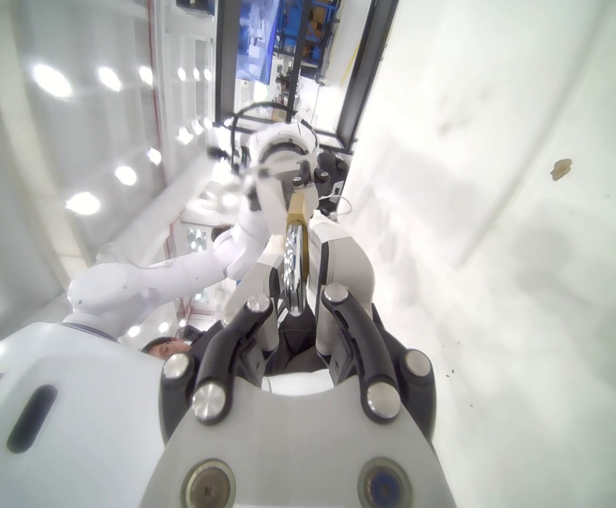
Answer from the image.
Tell me the distance from the camera to the lock @ [293, 269]. No need to be exact.
about 4 inches
Give the 3D distance separating the lock @ [293, 269] and point [228, 366]. No need to be exact.
about 2 inches
Which one is closer to the lens, point [403, 361] or point [439, 297], in this image?
point [403, 361]
Give an estimate of the distance between point [226, 97] and point [403, 361]. No need to be exact.
about 56 inches
Not the pixel distance, the real one: how far is point [331, 319] from point [199, 458]? No need to be exact.
about 2 inches
From this vantage point, how far off is point [199, 458]? No need to be exact.
about 2 inches
If I'm looking through this camera, how far away is point [118, 153]? No need to be exact.
about 152 inches
